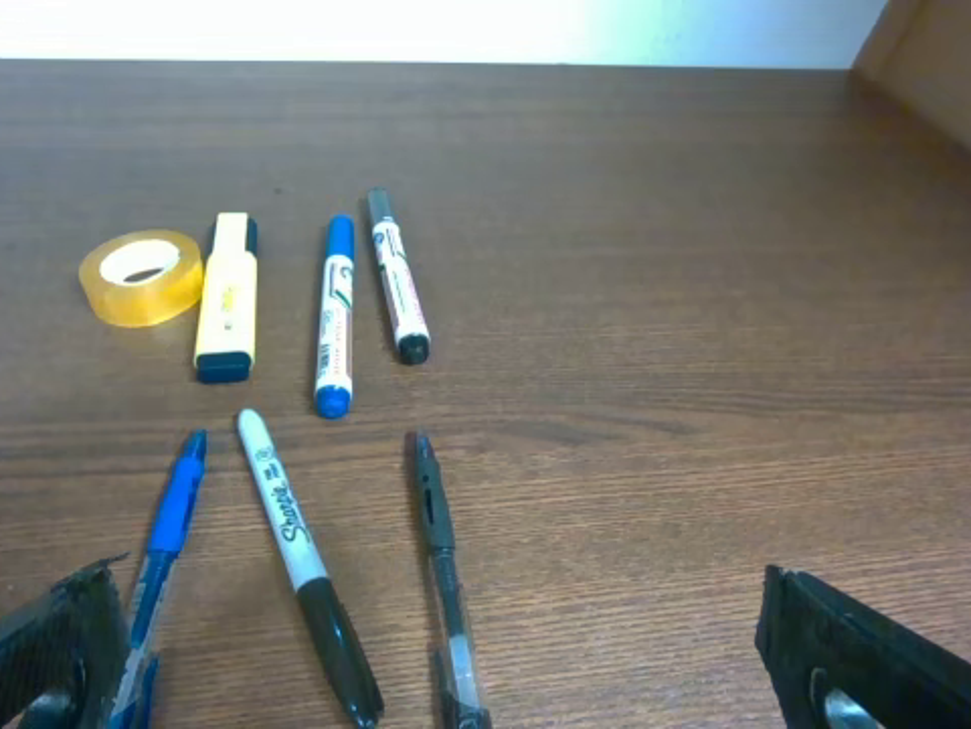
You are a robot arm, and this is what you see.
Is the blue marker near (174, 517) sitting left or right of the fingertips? Left, no doubt.
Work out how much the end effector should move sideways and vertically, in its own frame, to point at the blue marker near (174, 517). The in-plane displacement from the gripper axis to the blue marker near (174, 517) amounts to 0.101 m to the left and 0.080 m down.
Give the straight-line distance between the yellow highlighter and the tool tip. Estimated at 0.247 m.
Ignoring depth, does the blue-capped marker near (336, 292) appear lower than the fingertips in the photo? No.
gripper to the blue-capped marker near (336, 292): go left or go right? Hmm, left.
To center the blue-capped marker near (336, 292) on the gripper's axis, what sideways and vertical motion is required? Go 0.057 m to the left and 0.033 m down.
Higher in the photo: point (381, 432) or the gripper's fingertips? In the photo, point (381, 432) appears higher than the gripper's fingertips.
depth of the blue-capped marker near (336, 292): Looks like 0.326 m.
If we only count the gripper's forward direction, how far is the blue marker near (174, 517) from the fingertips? 0.122 m in the pointing direction.
